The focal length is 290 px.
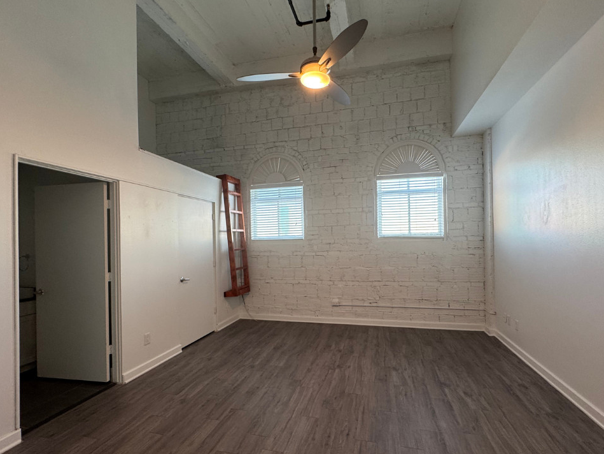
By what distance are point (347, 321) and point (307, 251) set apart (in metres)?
1.38

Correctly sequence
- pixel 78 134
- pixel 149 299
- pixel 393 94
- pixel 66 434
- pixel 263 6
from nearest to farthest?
pixel 66 434
pixel 78 134
pixel 149 299
pixel 263 6
pixel 393 94

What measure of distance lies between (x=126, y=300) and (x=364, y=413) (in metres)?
2.55

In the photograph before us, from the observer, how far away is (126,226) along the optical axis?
3.10 meters

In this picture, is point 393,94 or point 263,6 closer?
point 263,6

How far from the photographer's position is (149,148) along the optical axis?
588cm

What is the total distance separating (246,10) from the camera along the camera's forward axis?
13.7 feet

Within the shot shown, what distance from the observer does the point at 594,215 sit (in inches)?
88.8

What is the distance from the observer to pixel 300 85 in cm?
530

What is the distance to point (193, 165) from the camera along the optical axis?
18.9 ft

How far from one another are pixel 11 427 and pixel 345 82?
5.65 metres

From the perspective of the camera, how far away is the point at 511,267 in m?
3.73

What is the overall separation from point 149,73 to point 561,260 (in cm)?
668

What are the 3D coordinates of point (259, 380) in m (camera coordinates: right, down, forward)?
(-0.43, 1.58, 2.94)

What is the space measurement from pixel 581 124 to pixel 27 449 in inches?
189

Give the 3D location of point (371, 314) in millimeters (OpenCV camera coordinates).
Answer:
(1170, 1472, 4857)

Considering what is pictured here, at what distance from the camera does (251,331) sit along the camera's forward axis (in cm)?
461

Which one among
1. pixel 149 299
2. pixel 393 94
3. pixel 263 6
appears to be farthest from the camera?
pixel 393 94

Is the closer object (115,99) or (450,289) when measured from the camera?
(115,99)

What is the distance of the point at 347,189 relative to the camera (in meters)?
5.03

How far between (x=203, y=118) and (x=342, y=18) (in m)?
3.07

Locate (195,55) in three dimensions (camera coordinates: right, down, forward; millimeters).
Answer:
(-1613, -2595, 4627)
